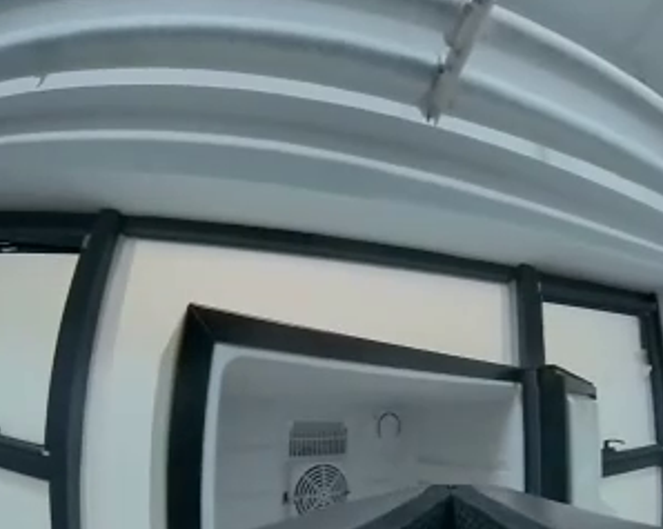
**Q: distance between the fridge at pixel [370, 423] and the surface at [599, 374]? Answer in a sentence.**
It's about 133.4cm.

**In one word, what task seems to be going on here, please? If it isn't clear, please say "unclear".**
Unclear

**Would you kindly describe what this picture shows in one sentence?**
The picture shows a tilted view of an open, empty-looking white compartment with a dark frame and a round fan grille inside, set against pale wall panels with dark framing beneath a ridged, light grey surface.

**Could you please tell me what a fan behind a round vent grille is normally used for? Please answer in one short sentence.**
It is normally used to move air around.

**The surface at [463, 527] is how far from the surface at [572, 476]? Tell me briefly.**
Straight line: 38.8cm.

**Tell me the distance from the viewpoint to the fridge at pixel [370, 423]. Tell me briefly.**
Around 47.6cm.

